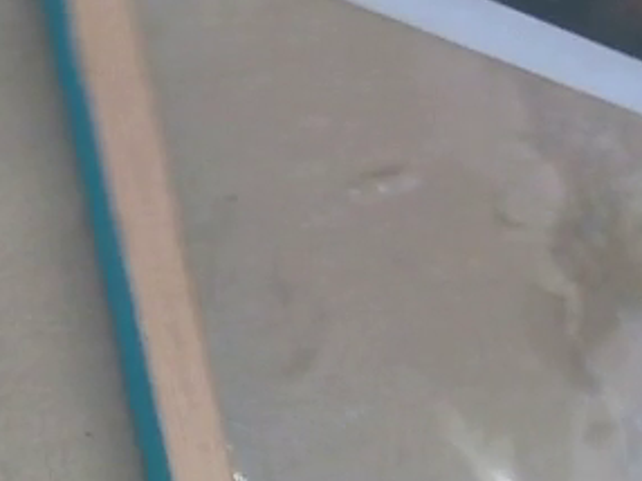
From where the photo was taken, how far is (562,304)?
265mm

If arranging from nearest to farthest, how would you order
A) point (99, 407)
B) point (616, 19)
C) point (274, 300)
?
point (99, 407), point (274, 300), point (616, 19)

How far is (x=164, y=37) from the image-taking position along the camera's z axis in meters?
0.21

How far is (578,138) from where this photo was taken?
0.27 metres

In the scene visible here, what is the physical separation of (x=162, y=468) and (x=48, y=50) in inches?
3.84

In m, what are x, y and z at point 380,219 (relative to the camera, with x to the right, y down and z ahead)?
(0.015, -0.006, 0.237)

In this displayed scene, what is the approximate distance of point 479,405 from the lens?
0.813 feet

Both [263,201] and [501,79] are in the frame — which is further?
[501,79]

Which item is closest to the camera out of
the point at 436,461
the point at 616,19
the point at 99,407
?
the point at 99,407

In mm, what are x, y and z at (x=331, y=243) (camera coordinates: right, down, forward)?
(2, 1, 228)

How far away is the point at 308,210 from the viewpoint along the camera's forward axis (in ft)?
0.74

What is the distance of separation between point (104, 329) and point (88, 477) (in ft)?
0.11

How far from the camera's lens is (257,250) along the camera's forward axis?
217 millimetres

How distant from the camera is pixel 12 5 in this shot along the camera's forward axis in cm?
19.1

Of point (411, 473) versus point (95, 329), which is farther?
point (411, 473)

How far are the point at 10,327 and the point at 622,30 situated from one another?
0.21 meters

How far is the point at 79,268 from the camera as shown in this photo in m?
0.19

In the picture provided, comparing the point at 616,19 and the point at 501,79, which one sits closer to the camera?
the point at 501,79

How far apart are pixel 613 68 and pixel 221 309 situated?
0.490 feet

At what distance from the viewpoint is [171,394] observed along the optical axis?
18.5cm

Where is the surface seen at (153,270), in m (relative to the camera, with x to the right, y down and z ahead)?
(-0.036, 0.007, 0.185)

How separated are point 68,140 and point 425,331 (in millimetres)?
107

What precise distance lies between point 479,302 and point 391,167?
45 millimetres
